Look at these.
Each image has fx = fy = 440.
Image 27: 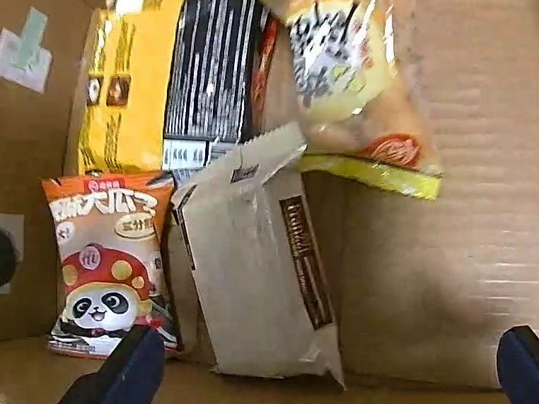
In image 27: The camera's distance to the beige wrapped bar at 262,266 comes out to 6.9 inches.
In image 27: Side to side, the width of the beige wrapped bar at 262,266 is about 2.2 inches.
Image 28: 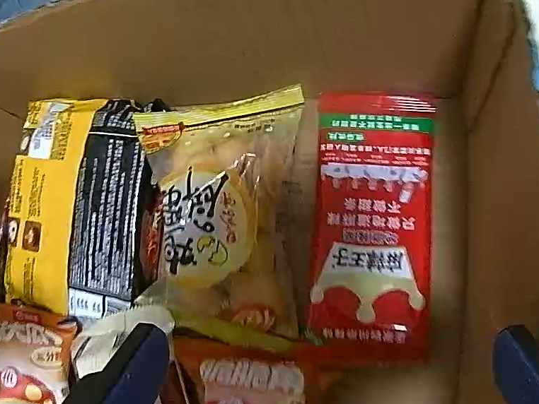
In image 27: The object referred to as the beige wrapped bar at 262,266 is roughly 4.0 inches long.
